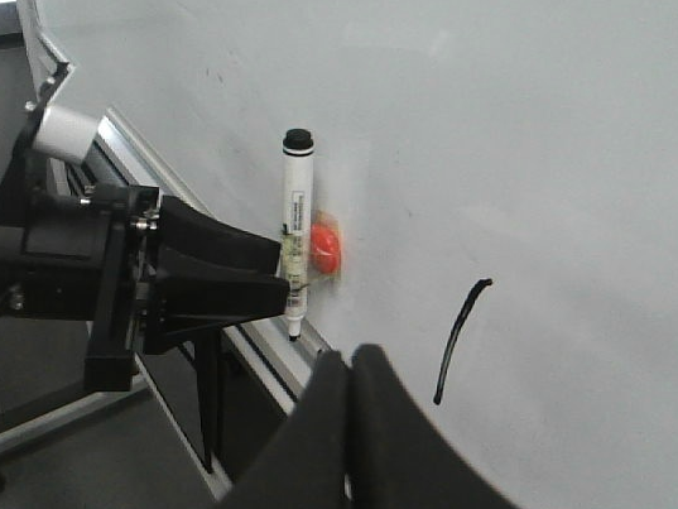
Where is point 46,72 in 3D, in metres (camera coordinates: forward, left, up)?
(0.808, 0.379, 0.236)

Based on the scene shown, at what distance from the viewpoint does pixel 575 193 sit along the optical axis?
7.79 inches

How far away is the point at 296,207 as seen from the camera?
0.31 metres

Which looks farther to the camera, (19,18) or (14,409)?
(14,409)

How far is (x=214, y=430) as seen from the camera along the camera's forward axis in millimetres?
708

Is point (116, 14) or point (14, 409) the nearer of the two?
point (116, 14)

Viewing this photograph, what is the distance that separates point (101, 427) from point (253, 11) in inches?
45.52

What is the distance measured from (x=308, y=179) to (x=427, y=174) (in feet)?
0.24

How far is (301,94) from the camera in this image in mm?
314

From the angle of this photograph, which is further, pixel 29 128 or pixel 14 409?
pixel 14 409

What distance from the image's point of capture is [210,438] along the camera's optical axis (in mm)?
717

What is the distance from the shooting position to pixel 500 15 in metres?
0.20

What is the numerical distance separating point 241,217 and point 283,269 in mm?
103

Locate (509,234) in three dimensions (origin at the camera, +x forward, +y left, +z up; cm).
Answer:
(22.7, -6.3, 0.7)

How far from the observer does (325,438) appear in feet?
0.27

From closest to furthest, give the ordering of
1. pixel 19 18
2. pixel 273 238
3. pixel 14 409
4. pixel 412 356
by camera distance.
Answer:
pixel 412 356 < pixel 273 238 < pixel 19 18 < pixel 14 409

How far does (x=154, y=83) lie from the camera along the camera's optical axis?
48.2 centimetres

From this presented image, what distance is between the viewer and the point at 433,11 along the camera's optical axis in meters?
0.22

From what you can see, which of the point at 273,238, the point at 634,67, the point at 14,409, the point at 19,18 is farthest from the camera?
the point at 14,409

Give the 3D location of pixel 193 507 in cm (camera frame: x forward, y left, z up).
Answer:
(117.2, 26.6, -46.2)

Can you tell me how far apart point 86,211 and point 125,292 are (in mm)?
43

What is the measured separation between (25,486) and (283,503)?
4.305 ft

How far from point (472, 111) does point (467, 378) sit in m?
0.12
